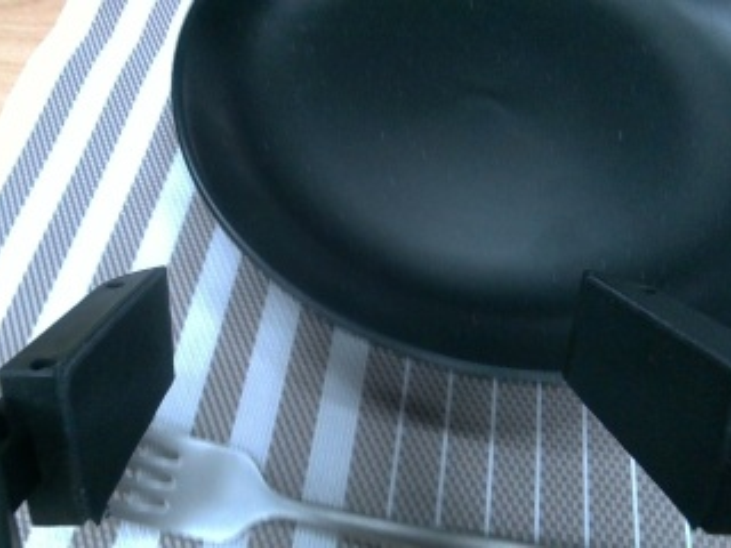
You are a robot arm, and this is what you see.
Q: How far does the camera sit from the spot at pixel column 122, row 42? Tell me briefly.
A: Maybe 19.3 centimetres.
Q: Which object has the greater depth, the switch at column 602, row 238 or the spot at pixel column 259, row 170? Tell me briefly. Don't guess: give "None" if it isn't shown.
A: None
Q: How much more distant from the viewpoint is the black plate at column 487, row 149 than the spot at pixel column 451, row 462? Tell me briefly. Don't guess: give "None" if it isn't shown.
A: The black plate at column 487, row 149 sits 3.9 centimetres further back.
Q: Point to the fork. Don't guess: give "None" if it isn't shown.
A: column 211, row 503
